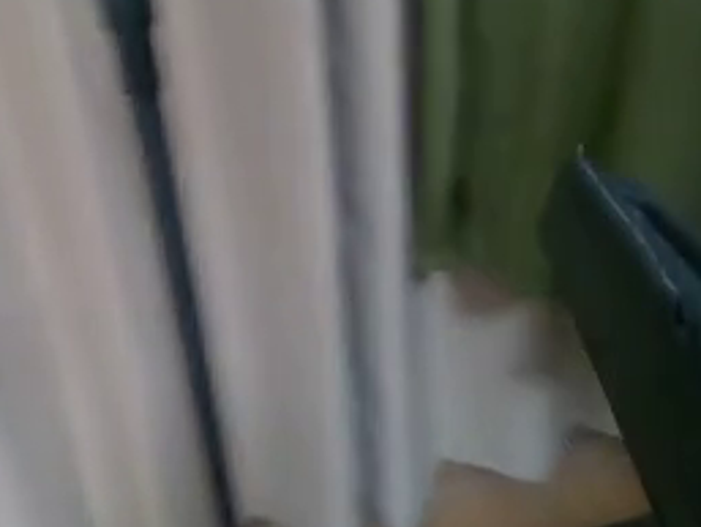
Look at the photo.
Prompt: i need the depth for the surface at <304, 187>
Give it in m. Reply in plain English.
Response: The depth is 0.825 meters.

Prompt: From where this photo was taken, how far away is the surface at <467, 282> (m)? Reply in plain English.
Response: 1.006 meters.

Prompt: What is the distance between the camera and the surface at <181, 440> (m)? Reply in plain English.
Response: Somewhere near 1.023 meters.

